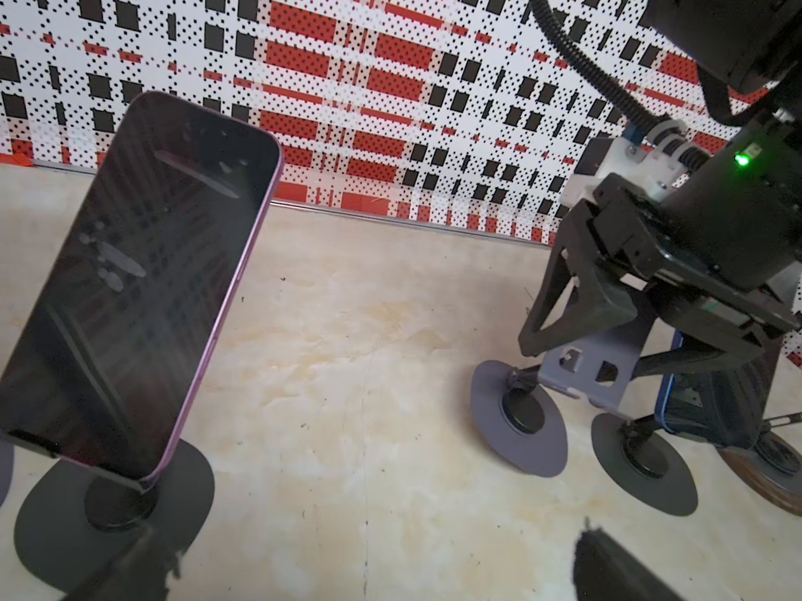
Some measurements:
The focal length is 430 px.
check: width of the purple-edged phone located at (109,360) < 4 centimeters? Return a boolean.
false
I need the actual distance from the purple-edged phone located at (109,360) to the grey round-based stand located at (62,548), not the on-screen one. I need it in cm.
roughly 9.5 centimeters
